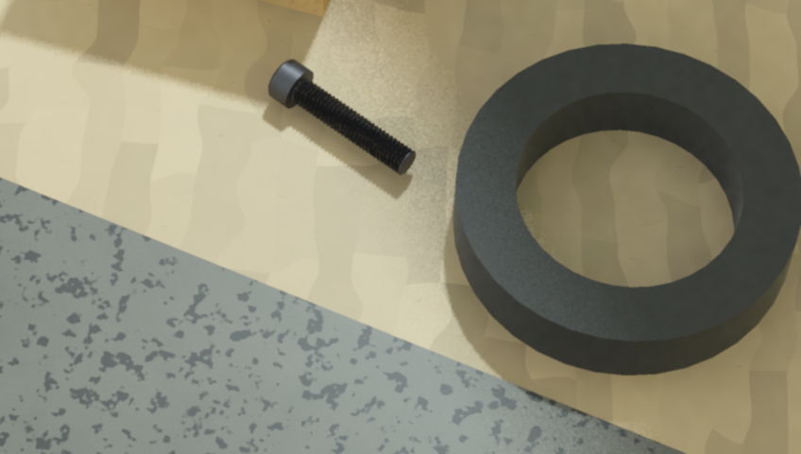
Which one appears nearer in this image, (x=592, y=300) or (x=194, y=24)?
(x=592, y=300)

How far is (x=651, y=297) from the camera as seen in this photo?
2.764ft

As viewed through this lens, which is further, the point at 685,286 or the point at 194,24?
the point at 194,24

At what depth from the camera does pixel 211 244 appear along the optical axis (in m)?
0.88

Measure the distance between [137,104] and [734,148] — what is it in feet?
0.68

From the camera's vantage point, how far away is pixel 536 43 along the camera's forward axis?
0.92 meters

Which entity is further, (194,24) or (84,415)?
(194,24)

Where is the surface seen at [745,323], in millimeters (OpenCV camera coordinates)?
(114, 32, 854)

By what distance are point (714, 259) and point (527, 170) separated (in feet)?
0.26

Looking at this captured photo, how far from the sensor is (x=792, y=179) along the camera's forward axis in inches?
34.12

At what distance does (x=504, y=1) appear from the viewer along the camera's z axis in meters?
0.93

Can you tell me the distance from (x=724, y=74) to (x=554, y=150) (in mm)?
64

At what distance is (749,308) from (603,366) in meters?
0.05

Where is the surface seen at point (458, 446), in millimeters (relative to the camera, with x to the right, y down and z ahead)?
(19, 71, 840)

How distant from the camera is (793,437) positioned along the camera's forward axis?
0.84m

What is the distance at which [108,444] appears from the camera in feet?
2.75

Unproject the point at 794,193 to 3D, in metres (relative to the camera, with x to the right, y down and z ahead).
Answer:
(0.131, -0.011, 0.864)

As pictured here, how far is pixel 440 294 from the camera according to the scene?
2.851 feet

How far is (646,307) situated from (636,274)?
3.5cm

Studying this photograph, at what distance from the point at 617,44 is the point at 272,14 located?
12.5cm

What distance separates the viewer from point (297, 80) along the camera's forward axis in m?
0.89
